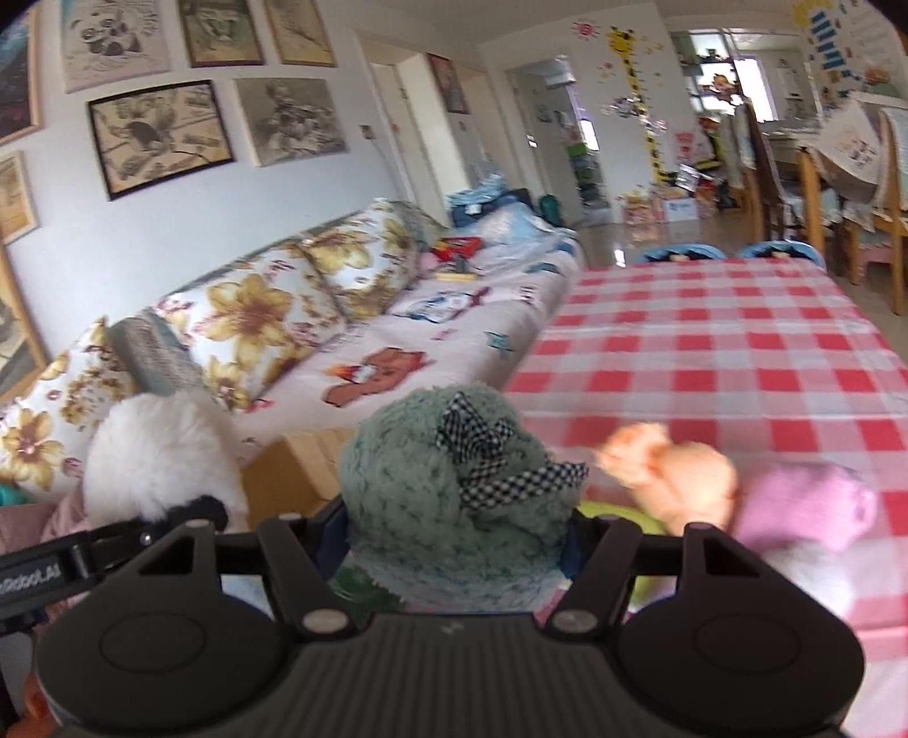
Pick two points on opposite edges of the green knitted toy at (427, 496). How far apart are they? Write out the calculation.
Physical span ≈ 6.4 cm
Endpoints: (340, 490), (575, 508)
Span in the image = √((575 − 340)² + (508 − 490)²) = 236 px
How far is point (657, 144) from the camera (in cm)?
295.1
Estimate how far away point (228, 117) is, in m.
1.141
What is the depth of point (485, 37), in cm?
287.6
